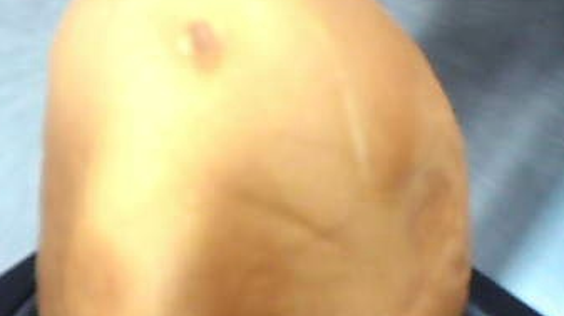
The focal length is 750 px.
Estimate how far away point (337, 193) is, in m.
0.08
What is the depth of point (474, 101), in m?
0.19
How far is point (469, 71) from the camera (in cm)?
19.2
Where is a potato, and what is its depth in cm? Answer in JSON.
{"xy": [253, 268], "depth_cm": 7.9}
